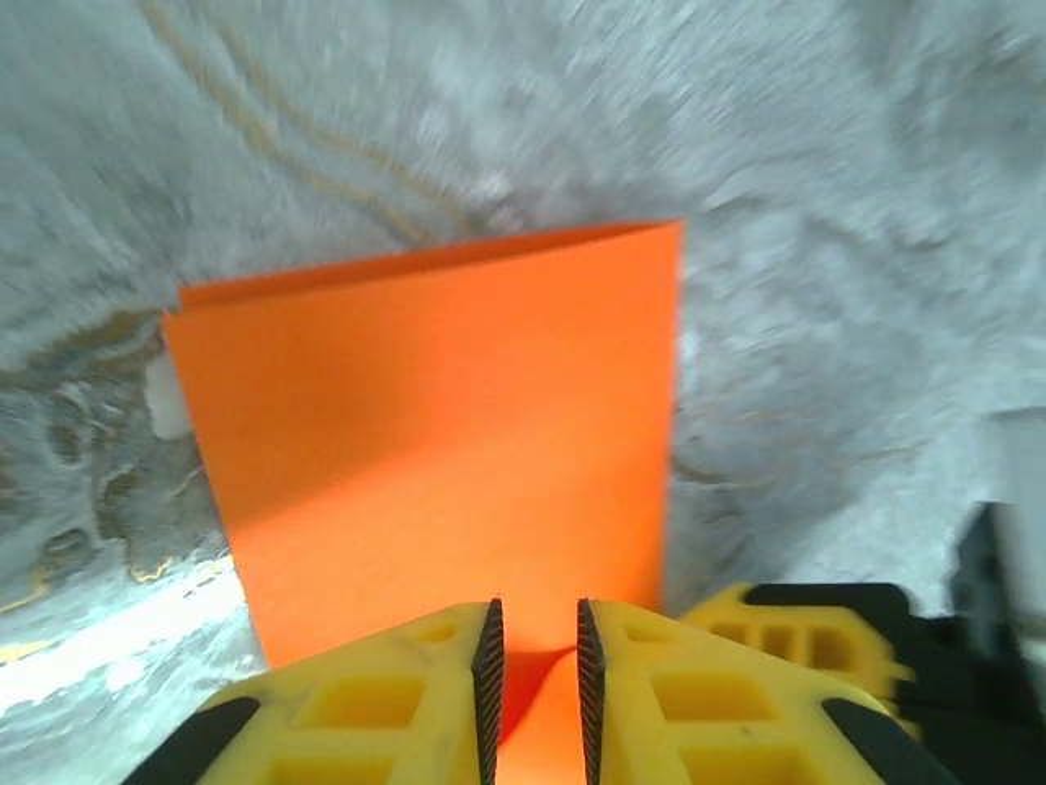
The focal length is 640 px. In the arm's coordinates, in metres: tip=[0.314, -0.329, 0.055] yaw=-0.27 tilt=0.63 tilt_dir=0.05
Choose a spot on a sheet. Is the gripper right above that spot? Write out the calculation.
Sheet: pixel (435, 426)
Going straight down, the gripper lands at: (427, 534)
Error right in the image ≈ 0.002 m
Error up in the image ≈ 0.022 m
Image right, in the arm's axes = (cos(yaw), sin(yaw)) = (cos(-0.27), sin(-0.27)) = (0.964, -0.267)
Image up, in the arm's axes = (-sin(yaw), cos(yaw)) = (0.267, 0.964)
Move = error right · image right + error up · image up = 0.002 · (0.964, -0.267) + 0.022 · (0.267, 0.964) = (0.008, 0.021) m
Target = tip + move = (0.314, -0.329) + (0.008, 0.021) = (0.322, -0.308) m
Length of the move = √(0.008² + 0.021²) = 0.022 m
Lined up (within 0.02 m)? 0.022 ≥ 0.02, so no
